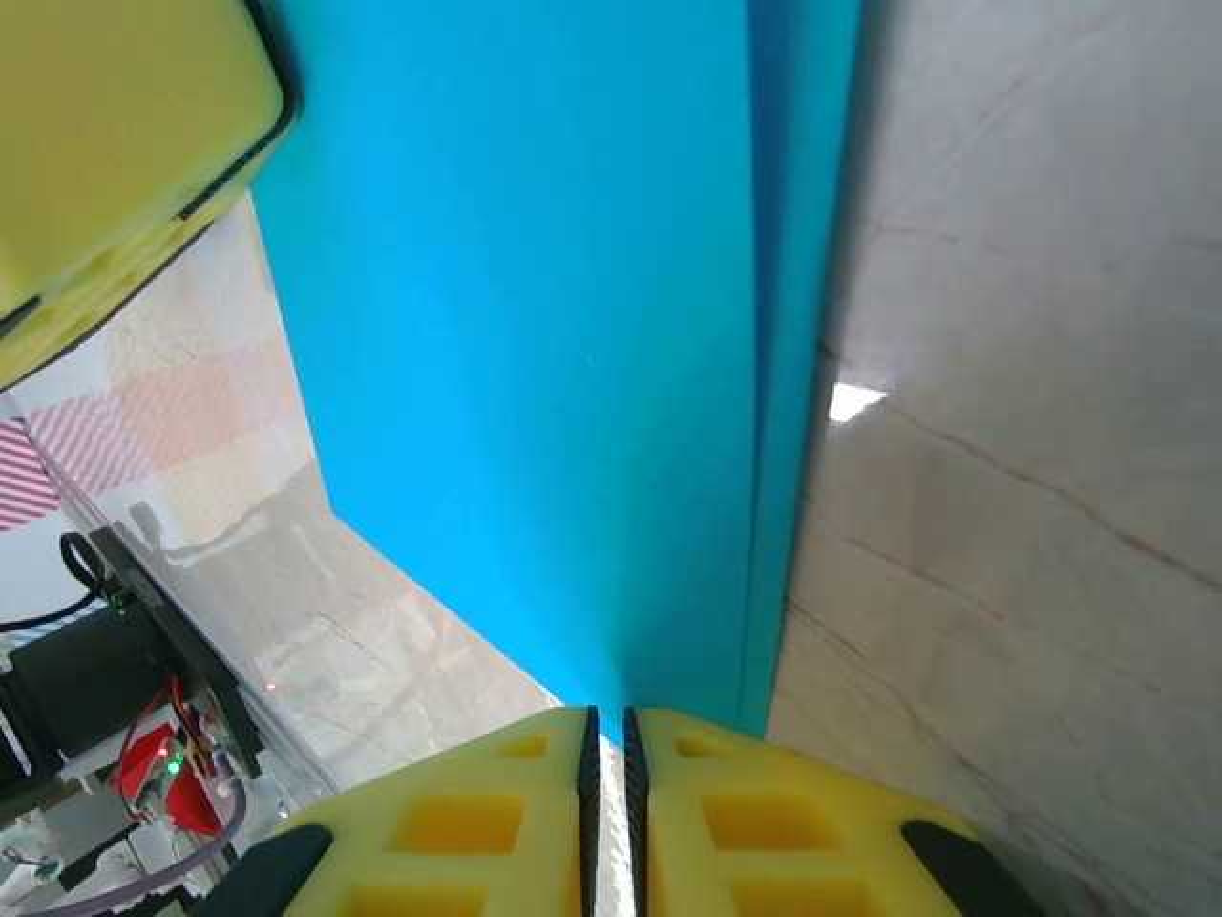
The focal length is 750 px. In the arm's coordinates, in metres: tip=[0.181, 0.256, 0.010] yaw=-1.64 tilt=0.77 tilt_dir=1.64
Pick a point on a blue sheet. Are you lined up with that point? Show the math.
Blue sheet: pixel (516, 201)
Spot straight below the gripper: (629, 730)
Offset right in the picture ≈ -0.013 m
Offset up in the picture ≈ 0.063 m
Picture right, in the arm's axes = (cos(yaw), sin(yaw)) = (cos(-1.64), sin(-1.64)) = (-0.069, -0.998)
Picture up, in the arm's axes = (-sin(yaw), cos(yaw)) = (0.998, -0.069)
Move = offset right · picture right + offset up · picture up = -0.013 · (-0.069, -0.998) + 0.063 · (0.998, -0.069) = (0.064, 0.009) m
Target = tip + move = (0.181, 0.256) + (0.064, 0.009) = (0.245, 0.265) m
Length of the move = √(0.064² + 0.009²) = 0.065 m
Lined up (within 0.02 m)? 0.065 ≥ 0.02, so no
